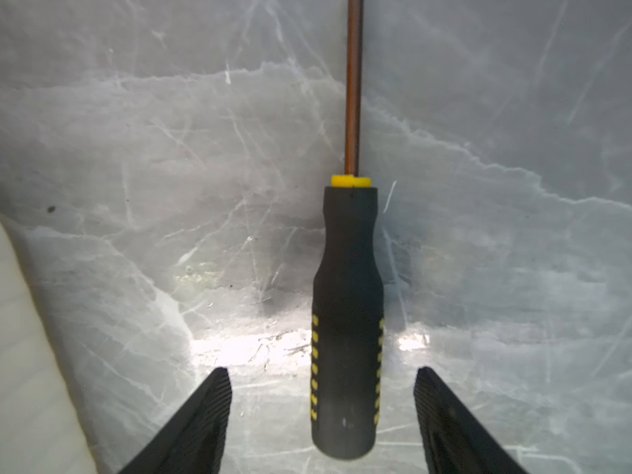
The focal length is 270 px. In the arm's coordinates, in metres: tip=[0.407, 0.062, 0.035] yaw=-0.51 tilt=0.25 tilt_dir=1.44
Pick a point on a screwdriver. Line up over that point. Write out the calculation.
Screwdriver: at (348, 287)
Spot straight below the gripper: (326, 382)
Offset right in the image ≈ 0.007 m
Offset up in the image ≈ 0.035 m
Image right, in the arm's axes = (cos(yaw), sin(yaw)) = (cos(-0.51), sin(-0.51)) = (0.873, -0.488)
Image up, in the arm's axes = (-sin(yaw), cos(yaw)) = (0.488, 0.873)
Move = offset right × image right + offset up × image up = 0.007 × (0.873, -0.488) + 0.035 × (0.488, 0.873) = (0.023, 0.027) m
New position = tip + move = (0.407, 0.062) + (0.023, 0.027) = (0.430, 0.089) m
Distance to move = √(0.023² + 0.027²) = 0.035 m
Already lined up (within 0.02 m)? 0.035 ≥ 0.02, so no
